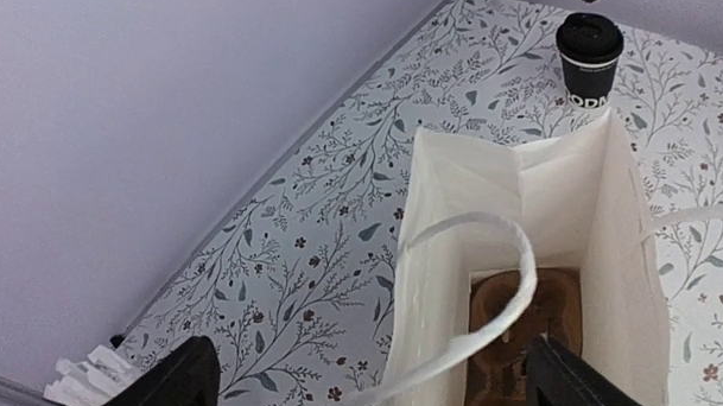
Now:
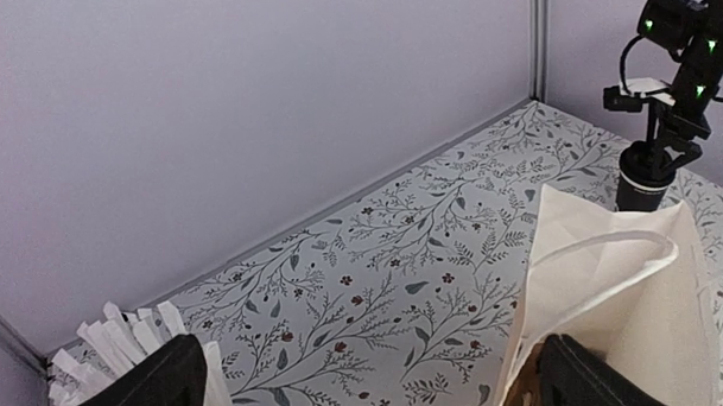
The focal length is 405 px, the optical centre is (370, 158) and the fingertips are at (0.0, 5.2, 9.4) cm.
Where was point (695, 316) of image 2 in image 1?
[642, 256]
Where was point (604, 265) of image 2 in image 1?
[530, 199]
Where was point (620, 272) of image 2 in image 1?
[553, 202]
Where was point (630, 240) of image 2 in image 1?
[551, 170]
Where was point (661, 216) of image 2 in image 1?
[584, 132]
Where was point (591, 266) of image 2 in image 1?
[515, 203]
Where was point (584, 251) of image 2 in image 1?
[500, 190]
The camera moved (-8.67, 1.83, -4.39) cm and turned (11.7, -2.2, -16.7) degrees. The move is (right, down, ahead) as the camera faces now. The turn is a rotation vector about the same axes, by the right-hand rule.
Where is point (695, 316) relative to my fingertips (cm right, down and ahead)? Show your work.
In image 1: (642, 256)
Lens distortion: too large to triangulate
Depth by eye ≈ 16.8 cm
Right of the camera ≈ 18.6 cm
Down from the camera ≈ 9.1 cm
From the fingertips = (right, down, depth) - fingertips = (18.6, 9.1, 16.8) - (0.0, 5.2, 9.4) = (18.6, 3.9, 7.4) cm
If I closed now, would that point be between the fingertips? no
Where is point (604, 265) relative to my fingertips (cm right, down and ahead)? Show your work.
In image 1: (530, 199)
Lens distortion: too large to triangulate
Depth by eye ≈ 24.7 cm
Right of the camera ≈ 16.6 cm
Down from the camera ≈ 7.6 cm
From the fingertips = (right, down, depth) - fingertips = (16.6, 7.6, 24.7) - (0.0, 5.2, 9.4) = (16.6, 2.4, 15.3) cm
If I closed now, would that point be between the fingertips? no
